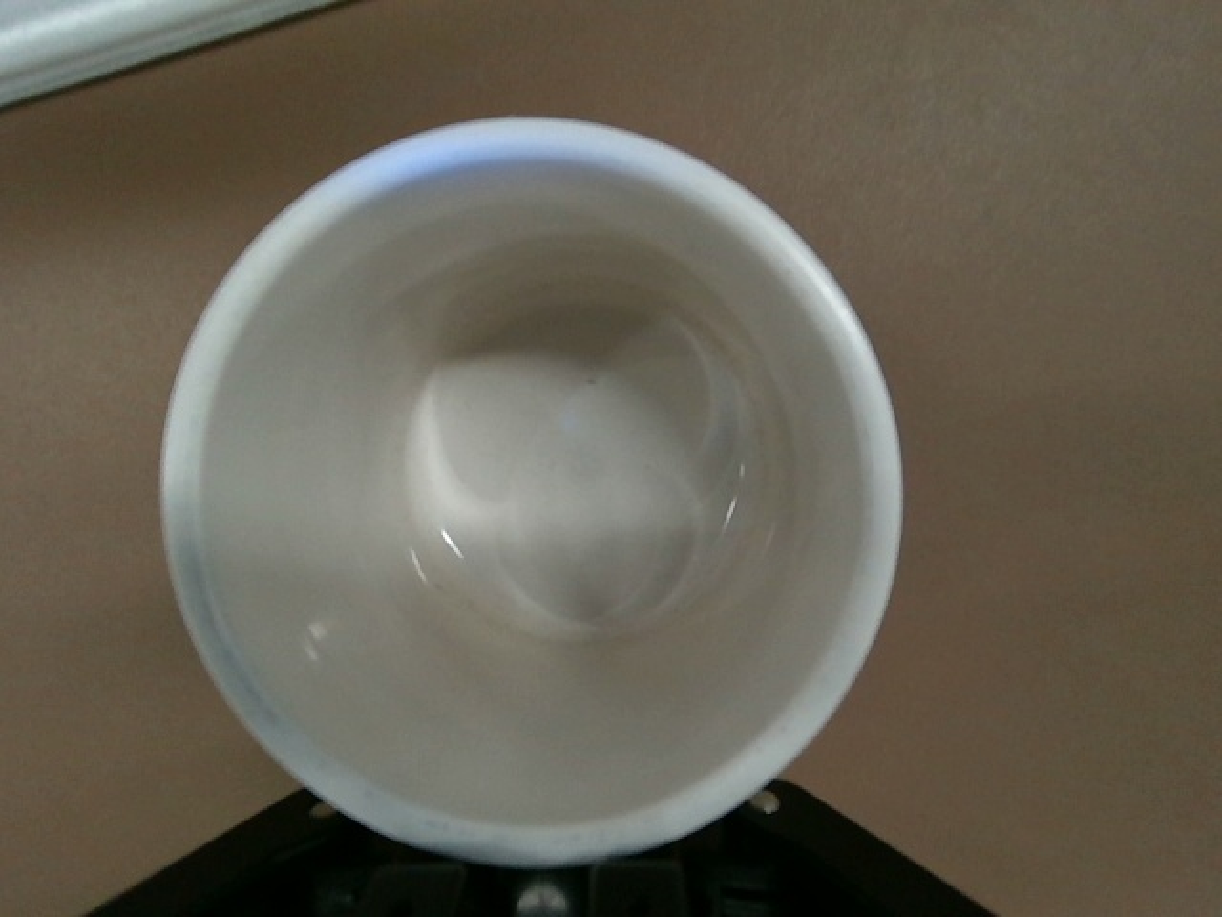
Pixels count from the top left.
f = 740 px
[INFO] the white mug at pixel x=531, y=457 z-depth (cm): 17
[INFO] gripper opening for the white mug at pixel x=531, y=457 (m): 0.10
